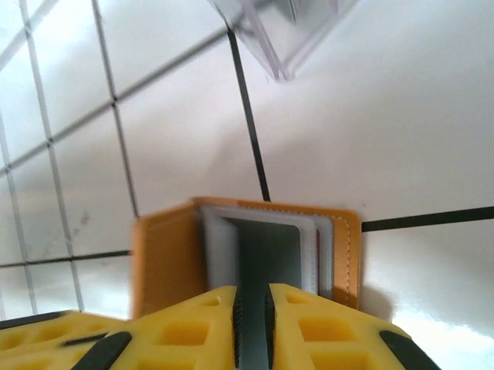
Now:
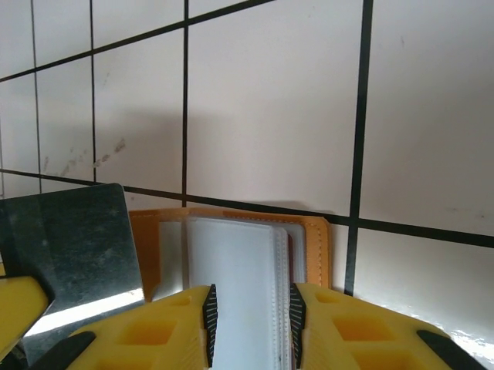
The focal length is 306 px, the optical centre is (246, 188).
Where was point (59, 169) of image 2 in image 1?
[39, 253]
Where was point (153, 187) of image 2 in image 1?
[118, 248]
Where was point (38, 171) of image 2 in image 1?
[23, 260]
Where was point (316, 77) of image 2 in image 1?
[215, 121]
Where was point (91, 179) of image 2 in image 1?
[68, 255]
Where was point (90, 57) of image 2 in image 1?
[49, 148]
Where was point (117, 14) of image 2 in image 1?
[62, 107]
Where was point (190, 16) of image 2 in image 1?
[115, 96]
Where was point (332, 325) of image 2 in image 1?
on the gripper
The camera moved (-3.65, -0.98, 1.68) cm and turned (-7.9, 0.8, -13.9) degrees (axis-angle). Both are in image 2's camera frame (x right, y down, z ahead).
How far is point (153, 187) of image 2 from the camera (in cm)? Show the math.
Match in image 1: (118, 248)
Lens distortion: small
With the camera's turn undone = (118, 248) rotated by (7.9, -0.8, 13.9) degrees = (109, 173)
Disparity in x = 109 - 153 = -44 px
Pixels from centre = 109 - 246 = -137 px
Depth = (focal length * move right - pixels from centre * move ahead) / disparity = (306 * (-3.65) - (-137) * 1.68) / (-44) = (-1116.9 - (-230.16)) / (-44) = -886.74 / (-44) = 20.2 cm
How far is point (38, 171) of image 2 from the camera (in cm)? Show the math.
Match in image 1: (23, 260)
Lens distortion: small
With the camera's turn undone = (23, 260) rotated by (7.9, -0.8, 13.9) degrees = (13, 162)
Disparity in x = 13 - 38 = -25 px
Pixels from centre = 13 - 246 = -233 px
Depth = (focal length * move right - pixels from centre * move ahead) / disparity = (306 * (-3.65) - (-233) * 1.68) / (-25) = (-1116.9 - (-391.44)) / (-25) = -725.46 / (-25) = 29.0 cm
